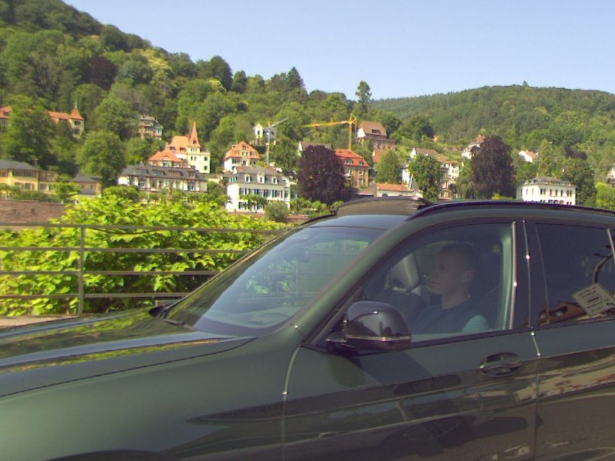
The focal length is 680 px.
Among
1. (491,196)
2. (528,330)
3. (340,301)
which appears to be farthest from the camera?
(491,196)

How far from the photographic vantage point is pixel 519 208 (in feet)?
9.98

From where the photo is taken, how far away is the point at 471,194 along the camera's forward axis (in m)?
3.33

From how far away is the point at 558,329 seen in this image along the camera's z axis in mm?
2829

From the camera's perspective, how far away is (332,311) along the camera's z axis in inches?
102

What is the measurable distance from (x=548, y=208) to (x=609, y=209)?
0.41 metres

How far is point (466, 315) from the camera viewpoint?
10.3ft

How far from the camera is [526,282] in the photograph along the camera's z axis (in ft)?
10.1

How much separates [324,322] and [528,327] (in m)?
1.00

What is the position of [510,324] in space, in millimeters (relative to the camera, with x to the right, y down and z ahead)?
(944, 415, 3057)

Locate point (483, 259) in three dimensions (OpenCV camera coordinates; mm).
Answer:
(853, 136, 3218)

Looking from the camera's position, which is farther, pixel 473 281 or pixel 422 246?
pixel 473 281

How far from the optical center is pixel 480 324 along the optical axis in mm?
3072

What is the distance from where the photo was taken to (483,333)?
2.72 metres

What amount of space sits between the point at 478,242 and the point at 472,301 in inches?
10.6

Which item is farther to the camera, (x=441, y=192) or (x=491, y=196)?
(x=491, y=196)

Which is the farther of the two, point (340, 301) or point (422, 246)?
point (422, 246)

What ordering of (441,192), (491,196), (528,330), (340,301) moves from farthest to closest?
(491,196) → (441,192) → (528,330) → (340,301)

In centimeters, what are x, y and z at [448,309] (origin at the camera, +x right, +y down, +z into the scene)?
(70, 37, 328)

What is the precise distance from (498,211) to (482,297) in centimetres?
45

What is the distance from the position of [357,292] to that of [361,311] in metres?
0.08

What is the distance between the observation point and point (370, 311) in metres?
2.42

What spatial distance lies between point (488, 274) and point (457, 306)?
211 millimetres
